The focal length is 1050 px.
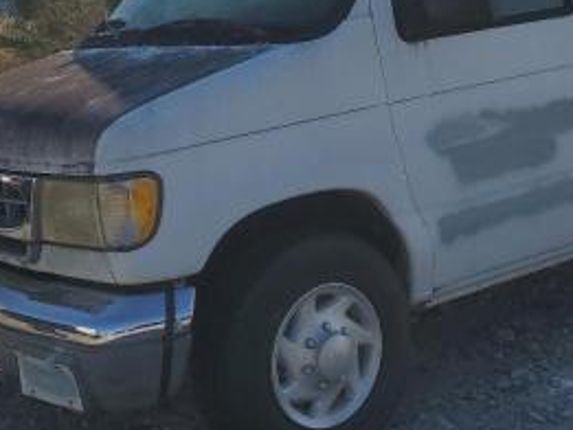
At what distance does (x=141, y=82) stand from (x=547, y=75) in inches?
63.3

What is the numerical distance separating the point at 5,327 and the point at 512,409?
6.35 ft

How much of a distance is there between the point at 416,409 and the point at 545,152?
3.74 ft

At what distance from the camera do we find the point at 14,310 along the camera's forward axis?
3587 mm

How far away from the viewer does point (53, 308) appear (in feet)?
11.5

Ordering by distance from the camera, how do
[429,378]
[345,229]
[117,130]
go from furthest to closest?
[429,378] > [345,229] > [117,130]

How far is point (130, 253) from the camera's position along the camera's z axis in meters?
3.29

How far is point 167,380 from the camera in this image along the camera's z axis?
3.40 m

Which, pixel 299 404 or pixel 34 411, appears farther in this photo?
pixel 34 411

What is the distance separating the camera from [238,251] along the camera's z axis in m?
3.56

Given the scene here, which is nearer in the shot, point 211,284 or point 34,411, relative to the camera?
point 211,284

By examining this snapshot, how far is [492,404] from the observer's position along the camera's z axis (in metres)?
4.24

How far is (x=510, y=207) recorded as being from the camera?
13.2 ft

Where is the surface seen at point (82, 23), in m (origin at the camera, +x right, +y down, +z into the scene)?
(-4.79, -4.53, 24.83)

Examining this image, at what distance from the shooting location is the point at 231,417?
3.56 meters

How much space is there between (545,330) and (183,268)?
7.30 ft

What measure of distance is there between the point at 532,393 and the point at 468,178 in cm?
99

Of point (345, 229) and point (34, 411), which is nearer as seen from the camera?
point (345, 229)

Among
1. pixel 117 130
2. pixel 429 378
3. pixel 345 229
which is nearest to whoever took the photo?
pixel 117 130

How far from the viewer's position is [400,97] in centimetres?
371

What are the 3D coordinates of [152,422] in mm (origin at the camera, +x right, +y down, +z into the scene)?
(-526, 816, 4370)

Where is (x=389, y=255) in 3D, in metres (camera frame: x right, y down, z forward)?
(0.39, 0.15, 3.94)

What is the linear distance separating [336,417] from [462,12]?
150cm
